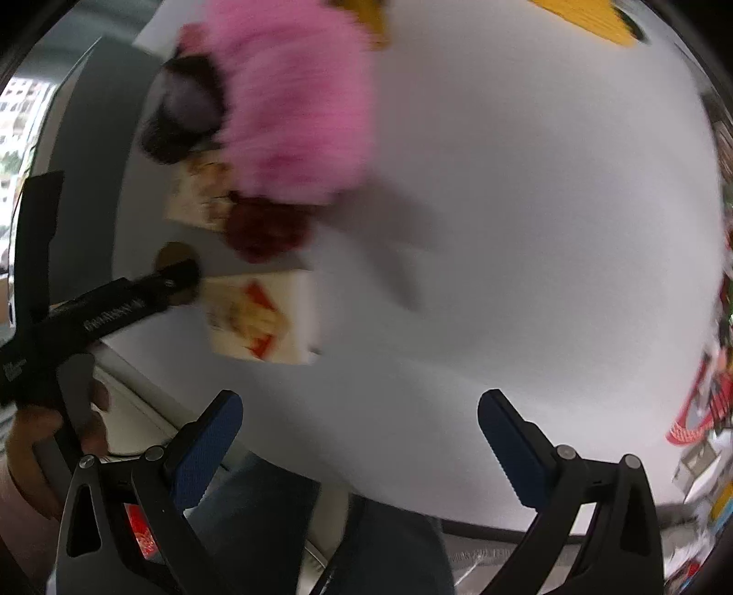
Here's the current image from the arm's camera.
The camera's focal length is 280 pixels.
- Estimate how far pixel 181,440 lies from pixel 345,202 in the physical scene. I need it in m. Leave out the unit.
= 0.141
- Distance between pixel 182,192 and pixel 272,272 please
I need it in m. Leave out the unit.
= 0.107
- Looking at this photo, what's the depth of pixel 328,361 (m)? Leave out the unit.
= 0.172
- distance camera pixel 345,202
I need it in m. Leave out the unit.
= 0.152
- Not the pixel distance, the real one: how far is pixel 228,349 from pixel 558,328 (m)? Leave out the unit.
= 0.219
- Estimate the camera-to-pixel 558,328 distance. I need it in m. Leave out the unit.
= 0.139
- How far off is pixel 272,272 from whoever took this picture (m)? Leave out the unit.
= 0.168
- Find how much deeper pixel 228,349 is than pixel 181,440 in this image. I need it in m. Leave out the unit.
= 0.116
